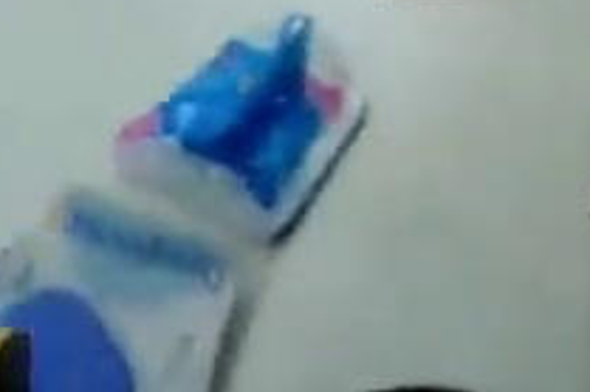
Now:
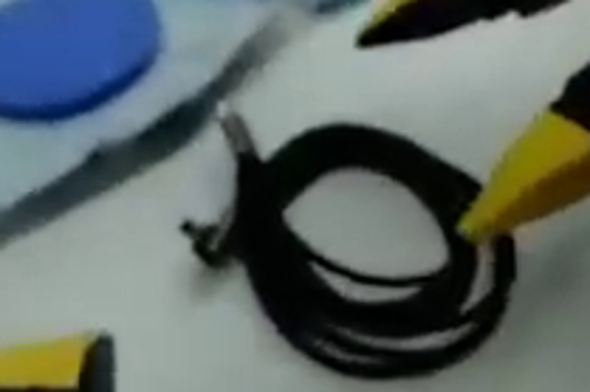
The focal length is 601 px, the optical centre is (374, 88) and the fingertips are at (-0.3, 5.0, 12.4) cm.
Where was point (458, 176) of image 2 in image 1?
out of view
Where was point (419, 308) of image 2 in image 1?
out of view
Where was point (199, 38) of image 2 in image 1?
[167, 359]
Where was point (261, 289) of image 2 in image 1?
out of view
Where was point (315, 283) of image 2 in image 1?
out of view
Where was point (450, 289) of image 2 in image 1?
out of view
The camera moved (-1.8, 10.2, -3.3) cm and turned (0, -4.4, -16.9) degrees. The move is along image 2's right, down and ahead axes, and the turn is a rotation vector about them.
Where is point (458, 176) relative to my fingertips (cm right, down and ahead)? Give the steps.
In image 1: out of view, so can't triangulate
Depth by eye ≈ 25.2 cm
Right of the camera = (x - centre x) × depth / focal length = (458 - 374) × 25.2 / 601 = 3.5 cm
Down from the camera = (y - centre y) × depth / focal length = (176 - 88) × 25.2 / 601 = 3.7 cm
From the fingertips = (right, down, depth) - fingertips = (3.5, 3.7, 25.2) - (-0.3, 5.0, 12.4) = (3.8, -1.3, 12.8) cm
If I closed now, would that point be between the fingertips? no
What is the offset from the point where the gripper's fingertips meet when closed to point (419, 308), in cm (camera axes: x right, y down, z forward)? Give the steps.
In image 1: out of view, so can't triangulate
Depth by eye ≈ 19.7 cm
Right of the camera ≈ 1.5 cm
Down from the camera ≈ 7.6 cm
From the fingertips = (right, down, depth) - fingertips = (1.5, 7.6, 19.7) - (-0.3, 5.0, 12.4) = (1.8, 2.6, 7.3) cm
If I closed now, would that point be between the fingertips? no
